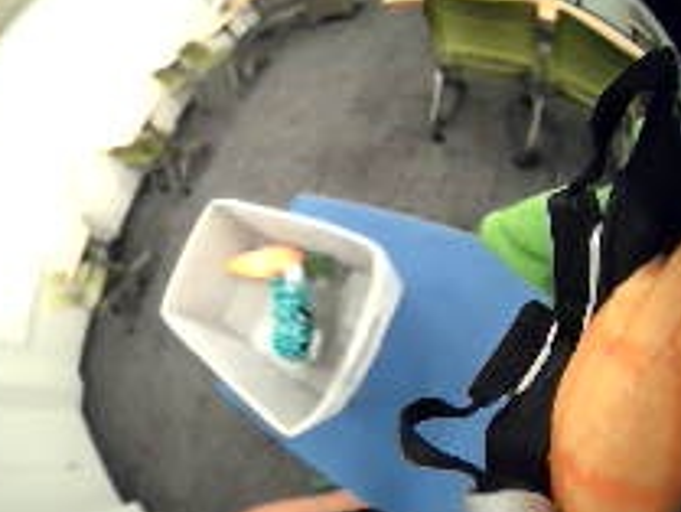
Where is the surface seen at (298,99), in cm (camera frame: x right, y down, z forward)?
(-27.2, -128.1, 185.7)

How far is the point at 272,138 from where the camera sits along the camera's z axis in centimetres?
177.9

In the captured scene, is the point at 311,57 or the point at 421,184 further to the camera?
the point at 311,57

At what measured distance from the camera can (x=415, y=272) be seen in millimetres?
432

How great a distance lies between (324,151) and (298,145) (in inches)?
9.04

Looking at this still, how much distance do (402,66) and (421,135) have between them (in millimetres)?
745

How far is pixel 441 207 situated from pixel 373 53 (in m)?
1.532

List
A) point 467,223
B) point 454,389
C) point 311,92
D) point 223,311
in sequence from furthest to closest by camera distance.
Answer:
point 311,92
point 467,223
point 223,311
point 454,389

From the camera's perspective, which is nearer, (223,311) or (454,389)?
(454,389)

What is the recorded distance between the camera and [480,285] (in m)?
0.392

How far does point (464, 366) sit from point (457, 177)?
3.673ft

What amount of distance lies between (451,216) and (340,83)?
1365 mm

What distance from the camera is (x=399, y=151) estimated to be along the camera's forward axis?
1.399m

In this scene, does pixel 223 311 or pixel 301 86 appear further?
pixel 301 86

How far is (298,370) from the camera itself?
0.420m

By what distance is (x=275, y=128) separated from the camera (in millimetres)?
1805

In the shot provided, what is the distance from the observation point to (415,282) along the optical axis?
0.426 meters

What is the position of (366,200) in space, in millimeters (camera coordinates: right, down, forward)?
(144, -290, 1356)

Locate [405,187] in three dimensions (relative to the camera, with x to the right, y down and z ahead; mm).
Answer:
(345, -347, 1317)

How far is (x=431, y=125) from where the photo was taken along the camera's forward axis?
1.390 metres

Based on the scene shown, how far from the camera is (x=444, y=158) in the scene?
130.4cm

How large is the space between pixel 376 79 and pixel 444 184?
102.3 centimetres

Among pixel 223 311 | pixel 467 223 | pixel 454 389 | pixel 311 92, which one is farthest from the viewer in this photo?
pixel 311 92
